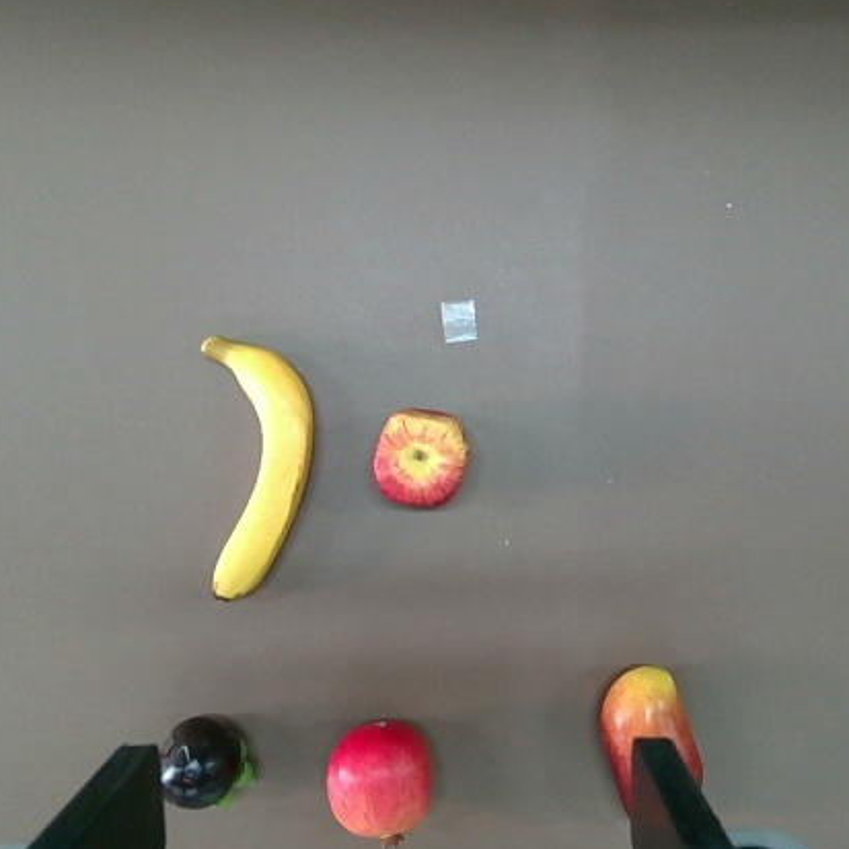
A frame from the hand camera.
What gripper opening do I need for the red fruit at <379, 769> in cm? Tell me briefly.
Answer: Around 7.2 cm across.
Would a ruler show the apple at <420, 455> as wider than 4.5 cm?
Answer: yes
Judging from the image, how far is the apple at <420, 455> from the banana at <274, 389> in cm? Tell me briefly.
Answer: About 11.7 cm.
